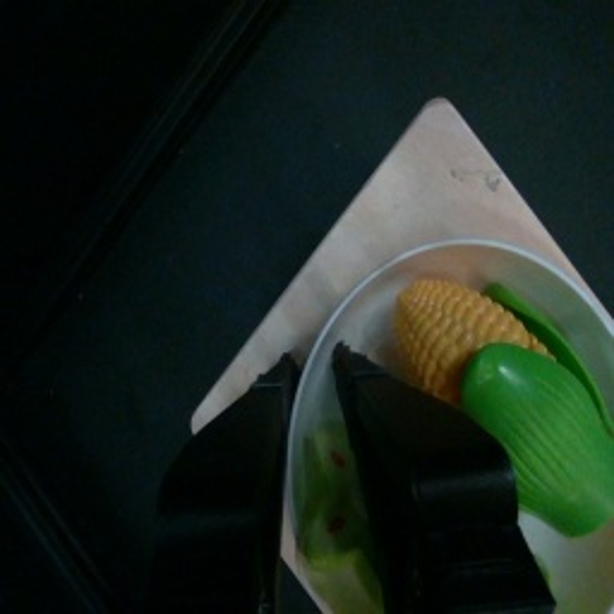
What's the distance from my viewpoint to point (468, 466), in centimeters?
About 7.3 cm
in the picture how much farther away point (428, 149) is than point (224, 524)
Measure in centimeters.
About 6.7 cm
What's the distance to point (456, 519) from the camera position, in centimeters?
About 7.1 cm
